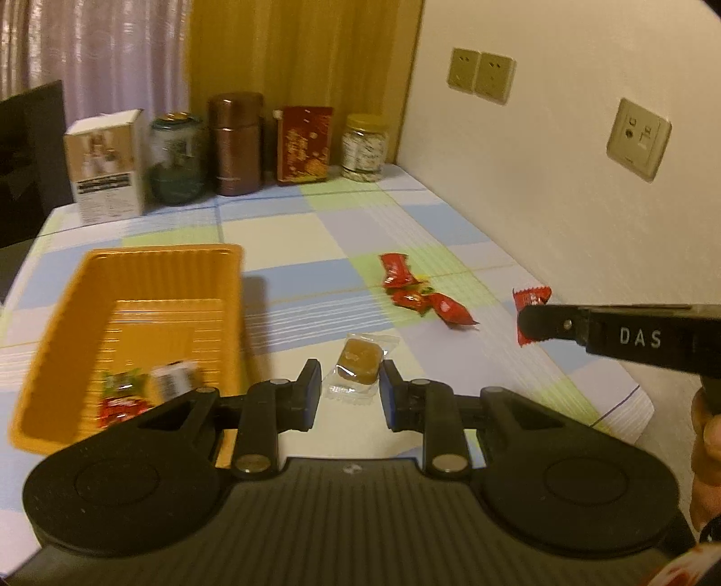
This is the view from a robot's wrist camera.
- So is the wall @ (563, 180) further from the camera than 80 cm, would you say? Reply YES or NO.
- NO
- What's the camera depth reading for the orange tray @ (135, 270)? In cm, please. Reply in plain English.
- The scene depth at the orange tray @ (135, 270) is 35.2 cm.
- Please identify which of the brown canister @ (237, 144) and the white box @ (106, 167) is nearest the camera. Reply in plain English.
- Of the brown canister @ (237, 144) and the white box @ (106, 167), the one in front from the camera's view is the white box.
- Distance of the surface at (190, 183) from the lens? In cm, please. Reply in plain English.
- Along the camera's viewing axis, the surface at (190, 183) is 55.4 cm out.
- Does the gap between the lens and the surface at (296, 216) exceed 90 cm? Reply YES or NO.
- NO
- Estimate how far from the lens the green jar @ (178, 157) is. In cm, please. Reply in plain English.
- In camera coordinates, the green jar @ (178, 157) has a depth of 51.4 cm.
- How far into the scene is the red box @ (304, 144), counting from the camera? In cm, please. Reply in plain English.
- The distance between the camera and the red box @ (304, 144) comes out to 61.9 cm.
